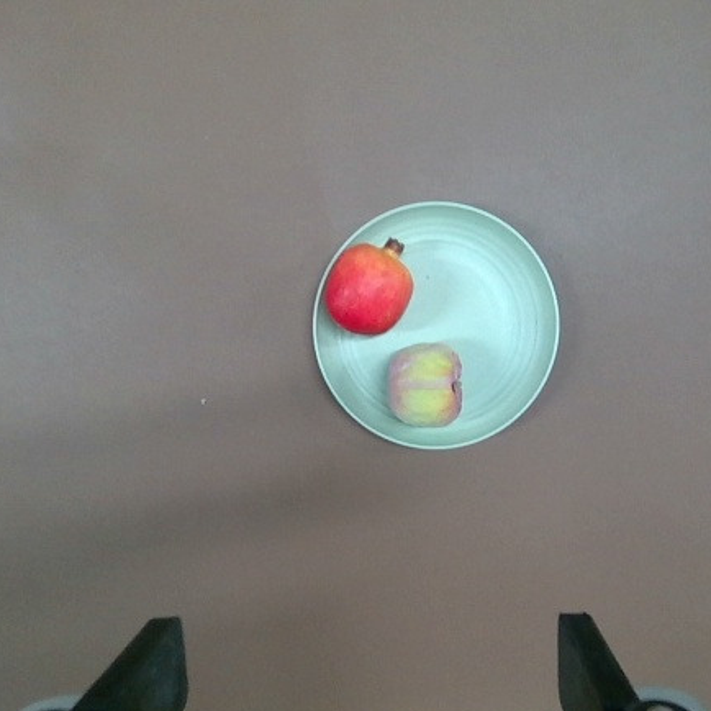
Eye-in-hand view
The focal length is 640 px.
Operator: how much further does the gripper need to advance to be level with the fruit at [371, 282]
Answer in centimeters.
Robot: 38.1 cm.
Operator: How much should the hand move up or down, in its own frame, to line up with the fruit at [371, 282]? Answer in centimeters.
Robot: 11.1 cm up.
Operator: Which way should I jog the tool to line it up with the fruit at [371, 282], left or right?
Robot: Left.
